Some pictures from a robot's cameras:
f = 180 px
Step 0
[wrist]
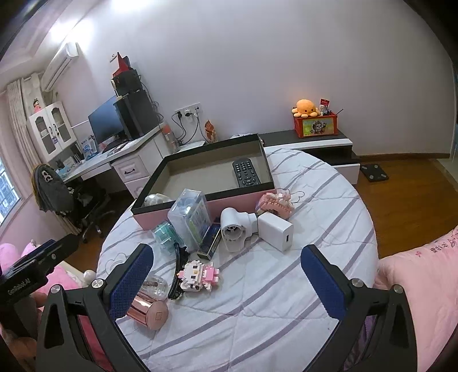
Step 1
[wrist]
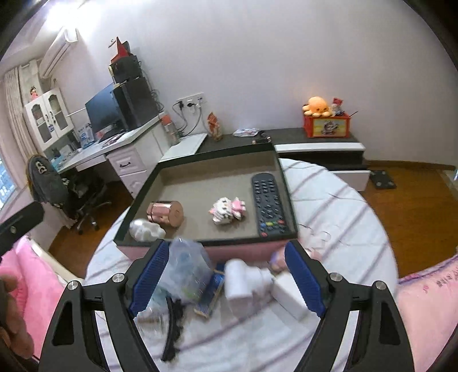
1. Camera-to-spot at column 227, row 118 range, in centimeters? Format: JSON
{"answer_cm": 128.9}
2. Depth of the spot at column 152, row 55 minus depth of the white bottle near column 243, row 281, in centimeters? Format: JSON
{"answer_cm": 79.6}
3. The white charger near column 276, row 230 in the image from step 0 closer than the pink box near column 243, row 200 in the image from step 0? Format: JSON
{"answer": true}
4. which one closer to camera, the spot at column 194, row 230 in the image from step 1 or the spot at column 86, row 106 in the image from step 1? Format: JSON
{"answer": "spot at column 194, row 230 in the image from step 1"}
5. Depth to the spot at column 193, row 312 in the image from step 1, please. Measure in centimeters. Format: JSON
{"answer_cm": 18.8}
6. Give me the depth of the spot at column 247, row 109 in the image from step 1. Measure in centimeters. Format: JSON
{"answer_cm": 121.2}
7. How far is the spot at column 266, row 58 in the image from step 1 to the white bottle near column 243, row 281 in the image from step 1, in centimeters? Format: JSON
{"answer_cm": 130.2}
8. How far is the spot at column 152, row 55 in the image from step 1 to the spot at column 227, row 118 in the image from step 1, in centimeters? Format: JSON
{"answer_cm": 82.9}
